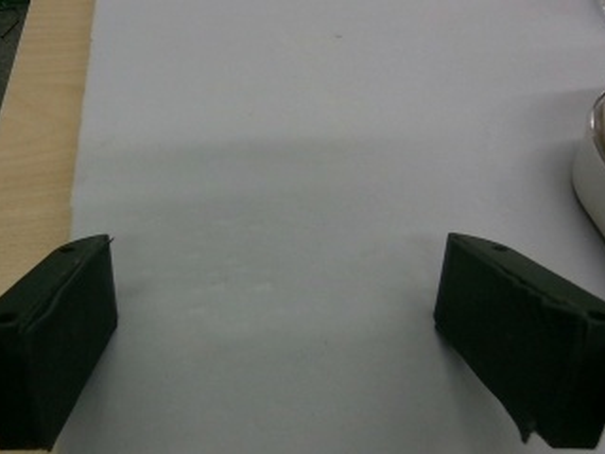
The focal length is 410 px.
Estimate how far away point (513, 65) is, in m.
0.147
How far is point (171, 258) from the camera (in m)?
0.112
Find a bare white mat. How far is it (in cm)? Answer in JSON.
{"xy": [335, 190], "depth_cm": 12.2}
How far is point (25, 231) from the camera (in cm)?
13.6
